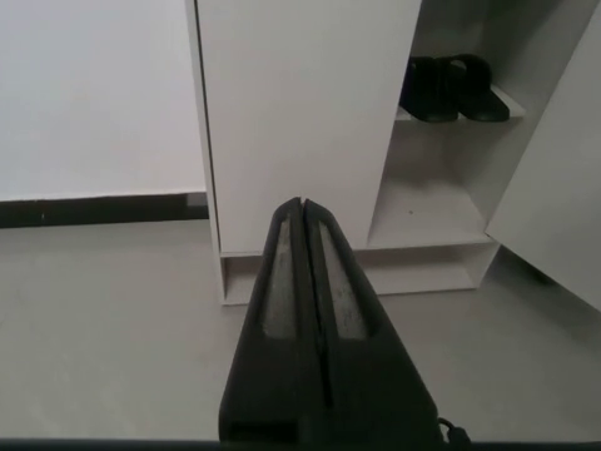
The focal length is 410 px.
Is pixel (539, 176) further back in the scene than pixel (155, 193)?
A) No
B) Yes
A
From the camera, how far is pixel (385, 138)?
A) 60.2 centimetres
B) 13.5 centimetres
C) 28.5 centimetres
A
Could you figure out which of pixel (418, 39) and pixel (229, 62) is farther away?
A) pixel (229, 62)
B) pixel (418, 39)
B
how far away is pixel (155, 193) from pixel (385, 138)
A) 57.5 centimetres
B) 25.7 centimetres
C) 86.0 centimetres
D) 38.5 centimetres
A
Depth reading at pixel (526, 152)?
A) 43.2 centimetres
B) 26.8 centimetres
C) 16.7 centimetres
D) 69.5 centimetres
D
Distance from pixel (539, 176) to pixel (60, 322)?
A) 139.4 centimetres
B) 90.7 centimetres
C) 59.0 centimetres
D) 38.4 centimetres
B
